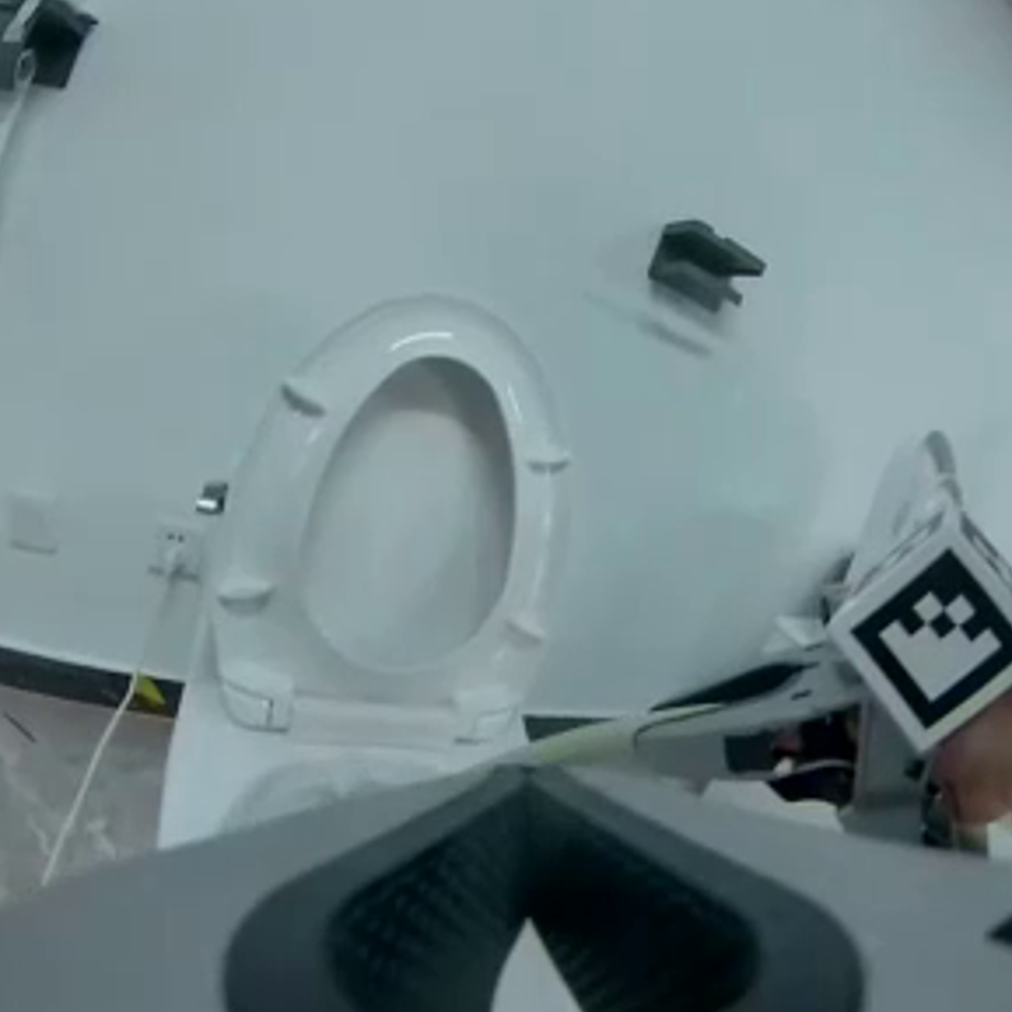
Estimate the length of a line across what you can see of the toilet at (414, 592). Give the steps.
Physical size ≈ 34.3 cm
Endpoints: (214, 553), (548, 618)
Size in pixels = √((548 - 214)² + (618 - 553)²) = 340 px
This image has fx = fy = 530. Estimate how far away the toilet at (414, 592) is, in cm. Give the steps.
Distance = focal length × physical size / size in pixels = 530 × 34.3 / 340 = 53.5 cm
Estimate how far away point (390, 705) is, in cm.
52.7
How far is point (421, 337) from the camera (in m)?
0.493
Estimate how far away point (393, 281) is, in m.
0.754
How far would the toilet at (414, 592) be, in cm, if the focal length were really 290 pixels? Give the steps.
Distance = focal length × physical size / size in pixels = 290 × 34.3 / 340 = 29.3 cm
